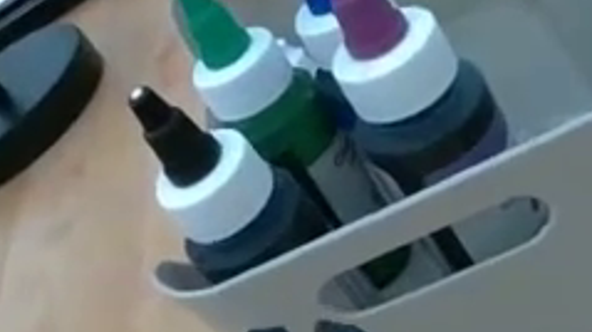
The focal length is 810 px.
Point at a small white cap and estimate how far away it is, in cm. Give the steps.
Position in the image: (216, 206)
Opposite edges: (176, 222), (257, 156)
Apparent size = sqrt((257 - 176)^2 + (222 - 156)^2) = 104 px
Real size: about 2.7 cm
Distance from the camera = focal length * real size / apparent size = 810 * 2.7 / 104 = 21.0 cm
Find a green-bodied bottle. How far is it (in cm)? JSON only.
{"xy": [258, 92], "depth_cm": 23.5}
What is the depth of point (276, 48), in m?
0.237
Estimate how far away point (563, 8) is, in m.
0.283
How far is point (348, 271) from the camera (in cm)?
21.5
